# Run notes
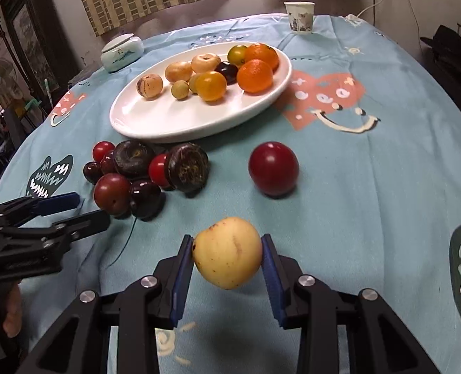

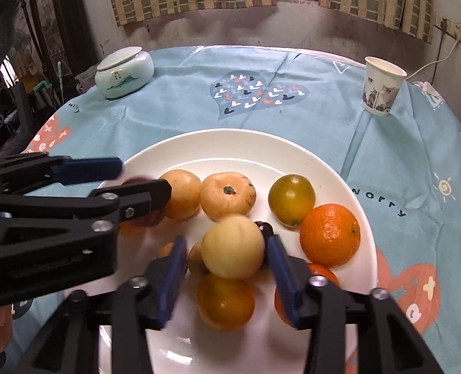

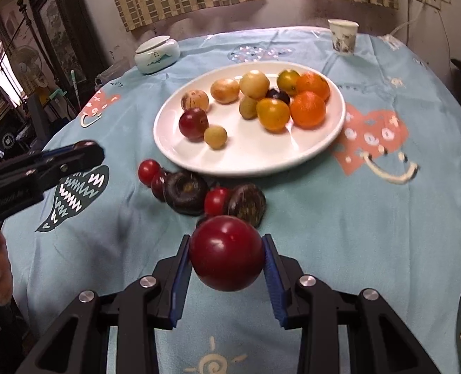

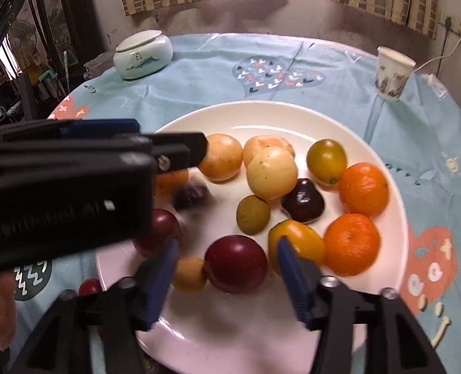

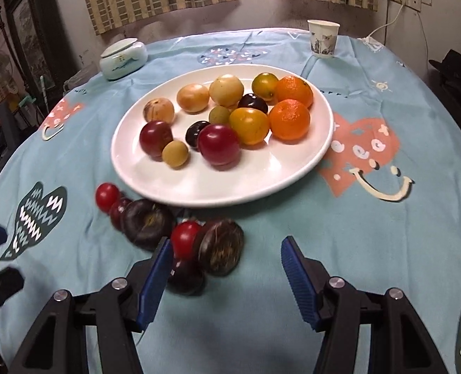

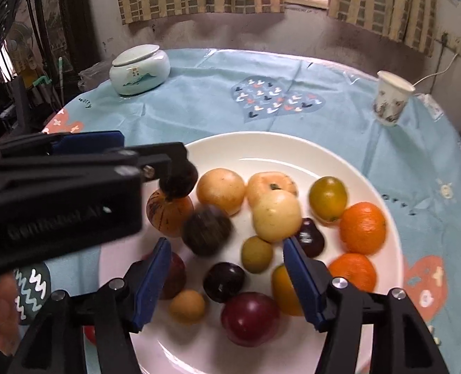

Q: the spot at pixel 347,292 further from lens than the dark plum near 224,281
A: No
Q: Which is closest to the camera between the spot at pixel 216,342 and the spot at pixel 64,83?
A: The spot at pixel 216,342
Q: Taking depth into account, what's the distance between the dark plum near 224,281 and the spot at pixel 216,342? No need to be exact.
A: Roughly 0.05 meters
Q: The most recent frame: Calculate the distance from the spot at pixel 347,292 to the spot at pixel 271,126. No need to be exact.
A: Roughly 0.26 meters
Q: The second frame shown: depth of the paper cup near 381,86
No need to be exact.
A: Roughly 0.24 meters
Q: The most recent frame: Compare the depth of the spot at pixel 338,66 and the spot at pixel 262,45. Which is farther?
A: The spot at pixel 262,45
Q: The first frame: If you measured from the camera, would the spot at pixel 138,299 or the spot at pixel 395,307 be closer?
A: The spot at pixel 138,299
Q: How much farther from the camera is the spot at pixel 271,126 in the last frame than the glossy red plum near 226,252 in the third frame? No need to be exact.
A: 0.21 meters
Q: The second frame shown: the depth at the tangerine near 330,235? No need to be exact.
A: Roughly 0.13 meters
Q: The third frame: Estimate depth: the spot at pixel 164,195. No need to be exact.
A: Roughly 0.21 meters
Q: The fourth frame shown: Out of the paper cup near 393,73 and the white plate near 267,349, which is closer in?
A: The white plate
